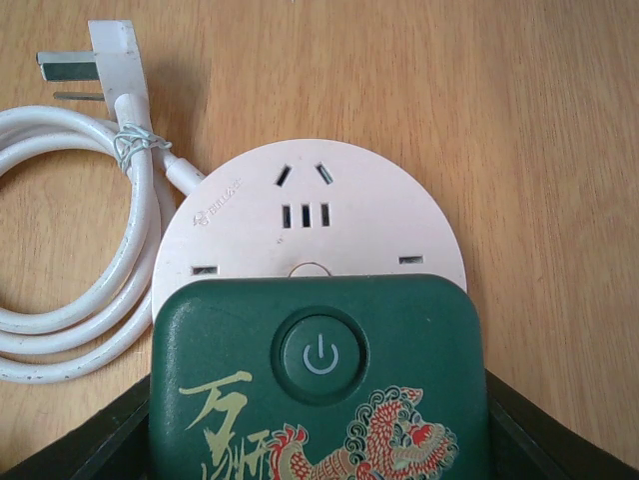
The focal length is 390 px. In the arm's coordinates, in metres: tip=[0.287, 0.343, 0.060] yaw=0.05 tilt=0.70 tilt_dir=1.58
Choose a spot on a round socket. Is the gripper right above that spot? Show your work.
Round socket: at (311, 214)
Where the gripper would land: (319, 376)
Error right in the image ≈ -0.002 m
Error up in the image ≈ 0.048 m
Image right, in the arm's axes = (cos(yaw), sin(yaw)) = (cos(0.05), sin(0.05)) = (0.999, 0.050)
Image up, in the arm's axes = (-sin(yaw), cos(yaw)) = (-0.050, 0.999)
Move = error right × image right + error up × image up = -0.002 × (0.999, 0.050) + 0.048 × (-0.050, 0.999) = (-0.004, 0.048) m
Goal = tip + move = (0.287, 0.343) + (-0.004, 0.048) = (0.283, 0.391) m
Length of the move = √((-0.004)² + 0.048²) = 0.048 m
Lined up (within 0.02 m)? 0.048 ≥ 0.02, so no
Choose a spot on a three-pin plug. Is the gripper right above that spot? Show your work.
Three-pin plug: at (111, 60)
Where the gripper would land: (319, 376)
Error right in the image ≈ -0.075 m
Error up in the image ≈ 0.108 m
Image right, in the arm's axes = (cos(yaw), sin(yaw)) = (cos(0.05), sin(0.05)) = (0.999, 0.050)
Image up, in the arm's axes = (-sin(yaw), cos(yaw)) = (-0.050, 0.999)
Move = error right × image right + error up × image up = -0.075 × (0.999, 0.050) + 0.108 × (-0.050, 0.999) = (-0.080, 0.104) m
Goal = tip + move = (0.287, 0.343) + (-0.080, 0.104) = (0.207, 0.447) m
Length of the move = √((-0.080)² + 0.104²) = 0.131 m
Lined up (within 0.02 m)? 0.131 ≥ 0.02, so no
